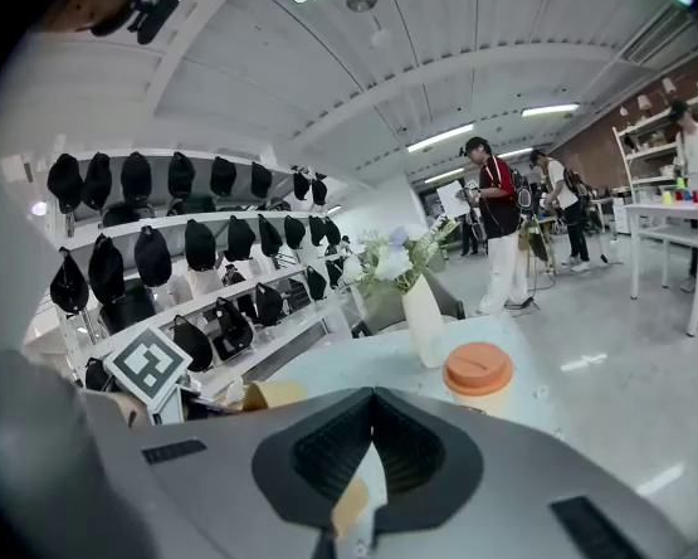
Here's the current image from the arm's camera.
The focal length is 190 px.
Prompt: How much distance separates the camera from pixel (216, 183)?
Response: In this image, the depth of pixel (216, 183) is roughly 95 centimetres.

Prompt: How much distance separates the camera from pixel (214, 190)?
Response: In this image, the depth of pixel (214, 190) is roughly 96 centimetres.

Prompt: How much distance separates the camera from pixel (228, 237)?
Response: In this image, the depth of pixel (228, 237) is roughly 96 centimetres.

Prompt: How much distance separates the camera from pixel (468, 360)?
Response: In this image, the depth of pixel (468, 360) is roughly 18 centimetres.

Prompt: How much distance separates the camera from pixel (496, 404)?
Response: In this image, the depth of pixel (496, 404) is roughly 14 centimetres.

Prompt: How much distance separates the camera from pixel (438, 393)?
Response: In this image, the depth of pixel (438, 393) is roughly 28 centimetres.

